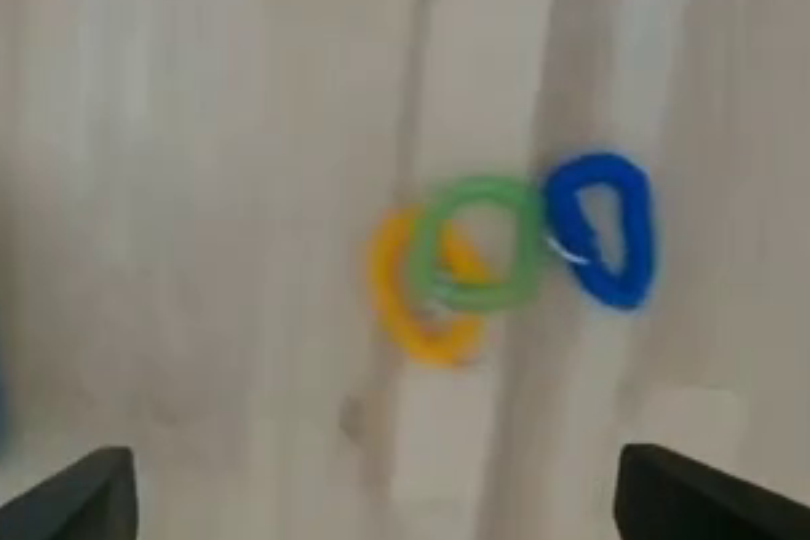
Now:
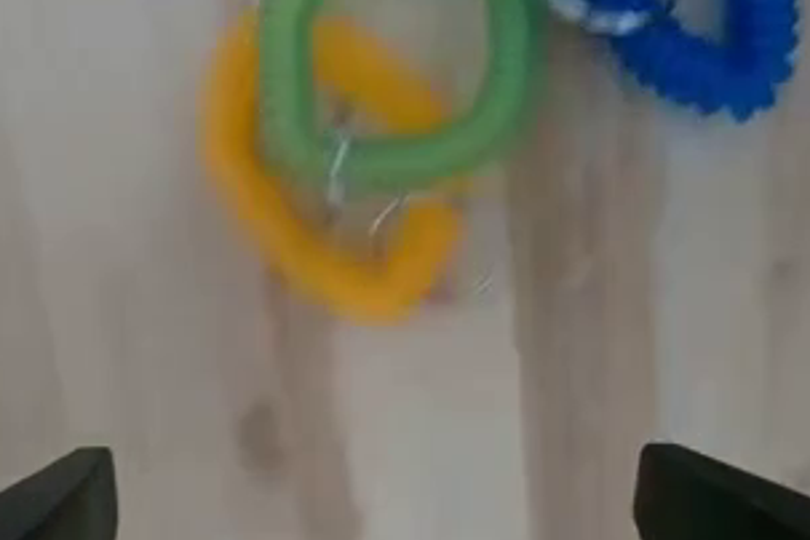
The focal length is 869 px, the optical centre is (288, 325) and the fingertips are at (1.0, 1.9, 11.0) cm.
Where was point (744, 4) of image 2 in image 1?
[632, 262]
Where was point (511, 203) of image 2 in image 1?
[508, 327]
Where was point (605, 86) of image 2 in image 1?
[564, 284]
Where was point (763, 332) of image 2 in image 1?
[612, 414]
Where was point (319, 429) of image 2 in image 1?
[385, 420]
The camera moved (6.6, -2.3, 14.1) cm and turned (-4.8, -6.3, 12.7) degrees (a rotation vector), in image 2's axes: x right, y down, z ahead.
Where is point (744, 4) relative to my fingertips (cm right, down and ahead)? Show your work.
Same point in image 1: (632, 262)
Lens distortion: small
Without the rotation = (632, 262) rotated by (4.8, 6.3, -12.7) degrees = (720, 93)
Shift in y = 93 − 4 = 89 px
Pixels from centre = 93 − 325 = -232 px
Depth = (focal length × move down − pixels from centre × move ahead) ÷ shift = (869 × (-2.3) − (-232) × 14.1) ÷ 89 = (-1998.7 − (-3271.2)) ÷ 89 = 1272.5 ÷ 89 = 14.3 cm
Right of the camera = (x − centre x) × depth ÷ focal length = (744 − 288) × 14.3 ÷ 869 = 7.5 cm
Down from the camera = (y − centre y) × depth ÷ focal length = (4 − 325) × 14.3 ÷ 869 = -5.3 cm
Offset = (right, down, depth) − fingertips = (7.5, -5.3, 14.3) − (1.0, 1.9, 11.0) = (6.5, -7.2, 3.3) cm
Would closing now pinch that exact spot? no
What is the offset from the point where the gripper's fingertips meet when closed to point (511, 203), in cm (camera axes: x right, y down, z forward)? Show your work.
Same point in image 1: (508, 327)
Lens distortion: small
Without the rotation = (508, 327) rotated by (4.8, 6.3, -12.7) degrees = (600, 192)
Shift in x = 600 − 511 = 89 px
Pixels from centre = 600 − 288 = 312 px
Depth = (focal length × move right − pixels from centre × move ahead) ÷ shift = (869 × 6.6 − 312 × 14.1) ÷ 89 = (5735.4 − 4399.2) ÷ 89 = 1336.2 ÷ 89 = 15.0 cm
Right of the camera = (x − centre x) × depth ÷ focal length = (511 − 288) × 15.0 ÷ 869 = 3.8 cm
Down from the camera = (y − centre y) × depth ÷ focal length = (203 − 325) × 15.0 ÷ 869 = -2.1 cm
Offset = (right, down, depth) − fingertips = (3.8, -2.1, 15.0) − (1.0, 1.9, 11.0) = (2.8, -4.0, 4.0) cm
Would closing now pinch that exact spot? no
